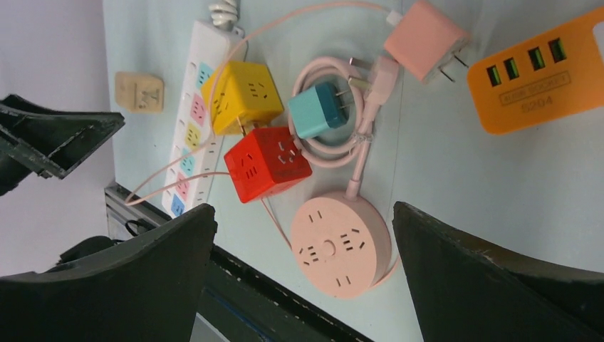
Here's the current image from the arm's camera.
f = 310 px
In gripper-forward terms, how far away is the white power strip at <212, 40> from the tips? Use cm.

About 26.9 cm.

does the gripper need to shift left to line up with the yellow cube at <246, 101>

Yes.

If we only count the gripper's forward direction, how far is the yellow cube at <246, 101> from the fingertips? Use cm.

About 16.7 cm.

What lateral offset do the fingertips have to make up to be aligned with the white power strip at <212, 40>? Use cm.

Left: 10.9 cm.

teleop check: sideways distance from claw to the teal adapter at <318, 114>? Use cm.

Right: 1.3 cm.

